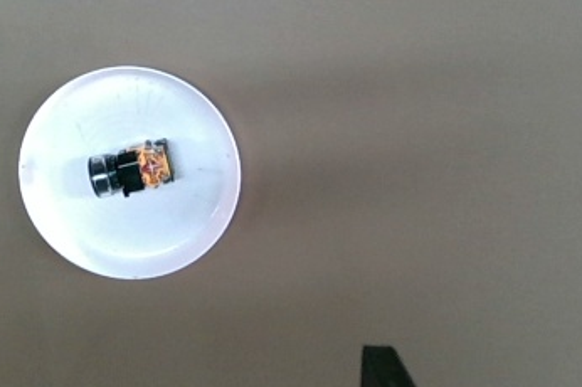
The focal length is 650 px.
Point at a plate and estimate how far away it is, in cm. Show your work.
Location: (145, 234)
Edges: (19, 172), (239, 172)
Apparent size = 239 − 19 = 220 px
Physical size ≈ 18.5 cm
Distance = focal length × physical size ÷ apparent size = 650 × 18.5 ÷ 220 = 54.7 cm
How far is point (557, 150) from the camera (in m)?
0.564
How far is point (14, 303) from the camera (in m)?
0.586
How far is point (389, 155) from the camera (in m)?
0.563
